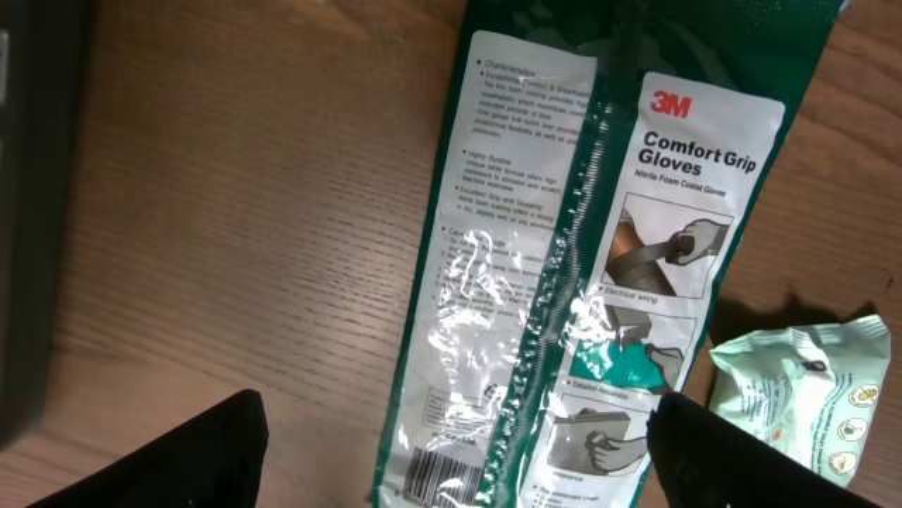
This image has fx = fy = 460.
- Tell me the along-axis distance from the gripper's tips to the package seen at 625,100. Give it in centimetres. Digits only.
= 11.5
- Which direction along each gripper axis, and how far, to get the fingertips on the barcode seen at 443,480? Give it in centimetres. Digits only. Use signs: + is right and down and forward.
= -0.5, 13.0, 8.5
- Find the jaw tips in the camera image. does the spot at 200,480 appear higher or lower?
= lower
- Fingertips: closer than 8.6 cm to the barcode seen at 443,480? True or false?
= false
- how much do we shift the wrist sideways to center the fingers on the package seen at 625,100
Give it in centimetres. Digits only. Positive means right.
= 6.7
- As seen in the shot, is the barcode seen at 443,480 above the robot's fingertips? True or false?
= false
